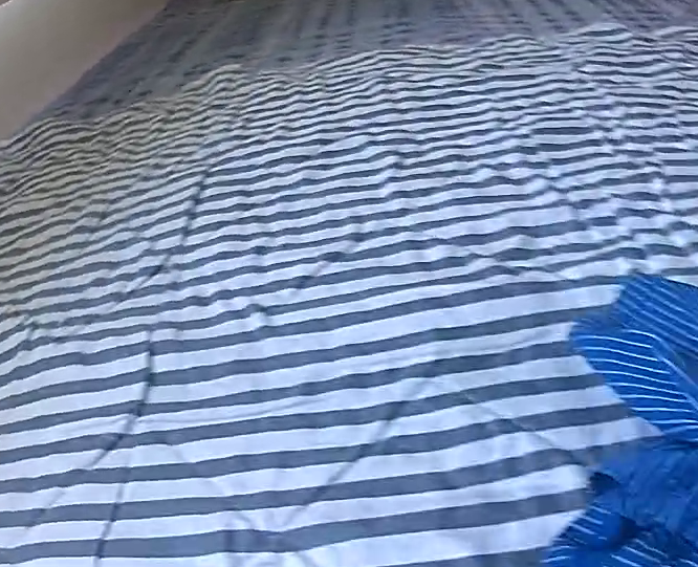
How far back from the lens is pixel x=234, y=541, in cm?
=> It's 25.3 cm away.
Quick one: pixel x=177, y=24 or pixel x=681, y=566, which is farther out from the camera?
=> Farther: pixel x=177, y=24
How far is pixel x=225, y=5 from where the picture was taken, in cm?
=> Around 131.5 cm.
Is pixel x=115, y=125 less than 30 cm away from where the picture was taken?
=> no
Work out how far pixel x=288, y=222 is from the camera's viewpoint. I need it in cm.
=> I'd estimate 45.1 cm.
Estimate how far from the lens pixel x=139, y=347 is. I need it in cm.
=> Roughly 36.9 cm from the viewpoint.
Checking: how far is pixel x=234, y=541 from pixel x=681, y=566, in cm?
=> Just about 17.8 cm.
